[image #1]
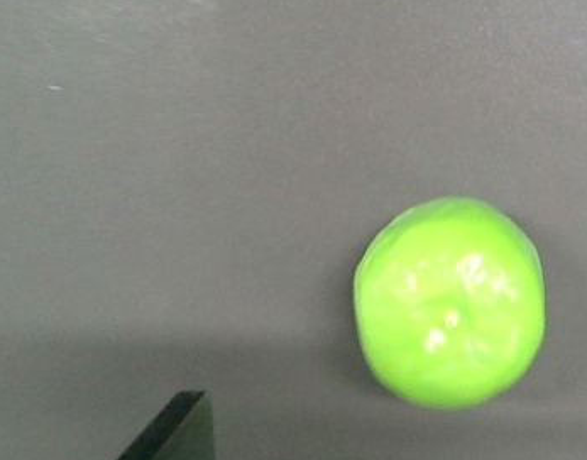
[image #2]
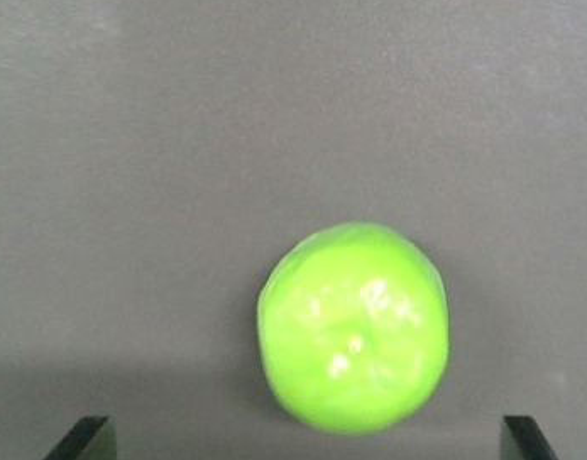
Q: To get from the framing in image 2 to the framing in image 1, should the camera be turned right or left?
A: Left
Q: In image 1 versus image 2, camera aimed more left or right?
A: Left
